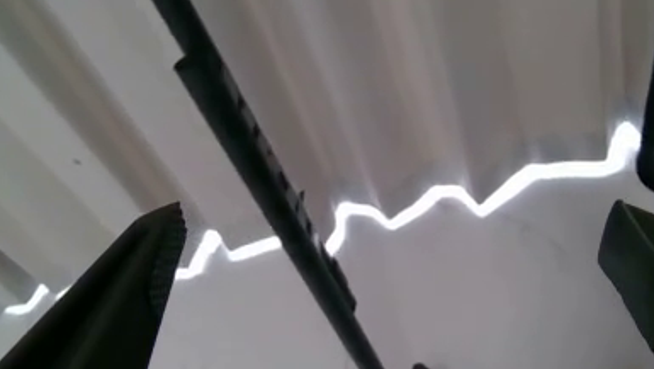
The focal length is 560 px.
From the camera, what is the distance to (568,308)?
922mm

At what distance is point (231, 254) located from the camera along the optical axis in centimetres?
122.0

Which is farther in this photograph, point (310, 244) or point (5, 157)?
point (5, 157)

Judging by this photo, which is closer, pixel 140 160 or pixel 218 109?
pixel 218 109

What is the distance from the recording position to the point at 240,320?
1.11 metres

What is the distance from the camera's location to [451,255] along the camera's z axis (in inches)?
41.69

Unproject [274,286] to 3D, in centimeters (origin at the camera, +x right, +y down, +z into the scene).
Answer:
(-10.7, 21.1, 111.9)

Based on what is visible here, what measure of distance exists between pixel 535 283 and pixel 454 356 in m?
0.20

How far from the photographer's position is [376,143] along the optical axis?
1.14 m

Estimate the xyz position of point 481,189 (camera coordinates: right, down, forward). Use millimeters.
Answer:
(319, 12, 1131)

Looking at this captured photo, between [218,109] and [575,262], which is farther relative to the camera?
[575,262]

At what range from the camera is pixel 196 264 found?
1.24 metres

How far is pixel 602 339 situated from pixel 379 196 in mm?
515

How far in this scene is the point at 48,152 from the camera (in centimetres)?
109.7

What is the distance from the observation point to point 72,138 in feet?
3.52

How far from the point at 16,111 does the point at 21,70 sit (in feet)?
0.32

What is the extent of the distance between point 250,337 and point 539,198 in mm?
636

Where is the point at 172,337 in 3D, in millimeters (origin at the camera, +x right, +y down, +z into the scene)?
(-325, 324, 1147)

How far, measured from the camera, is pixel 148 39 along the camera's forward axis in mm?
962

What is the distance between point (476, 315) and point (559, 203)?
286 mm

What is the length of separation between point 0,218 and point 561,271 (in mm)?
1161
